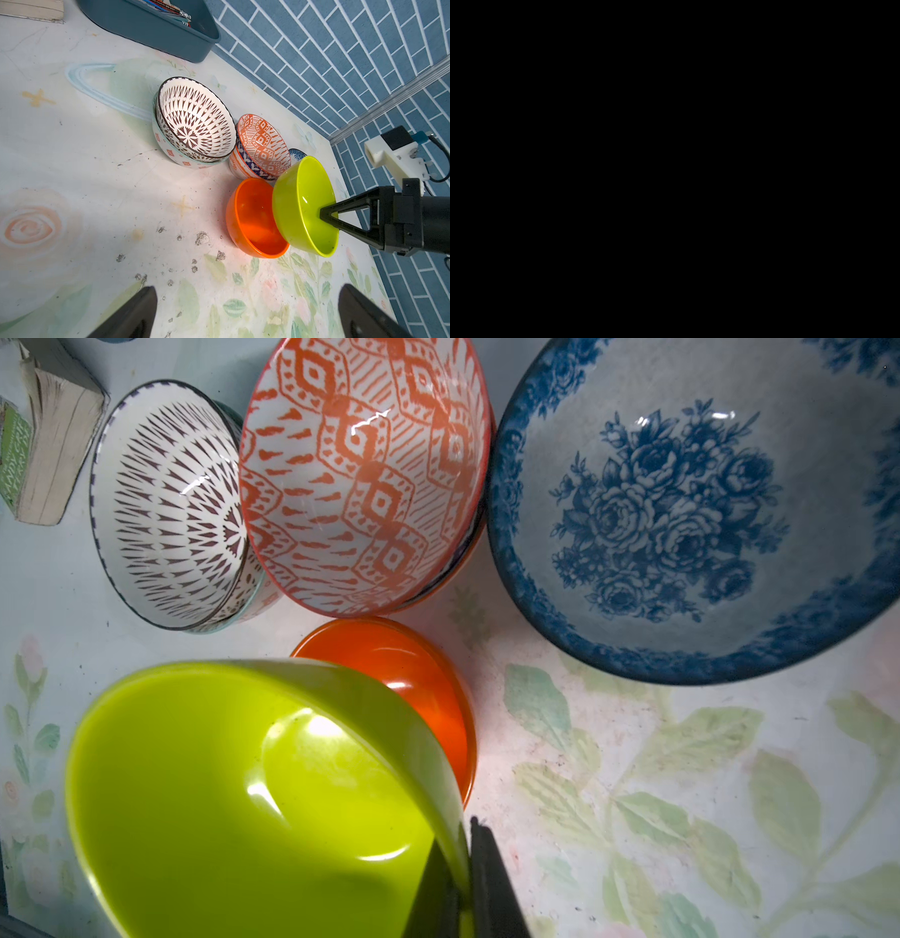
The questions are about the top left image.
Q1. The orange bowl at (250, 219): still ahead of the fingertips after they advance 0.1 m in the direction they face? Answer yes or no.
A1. Yes

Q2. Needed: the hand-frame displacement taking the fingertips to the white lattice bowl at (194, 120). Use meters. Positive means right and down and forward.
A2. [-0.081, -0.033, +0.241]

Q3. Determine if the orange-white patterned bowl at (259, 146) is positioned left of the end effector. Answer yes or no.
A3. No

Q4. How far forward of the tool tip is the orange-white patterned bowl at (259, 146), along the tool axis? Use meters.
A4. 0.286

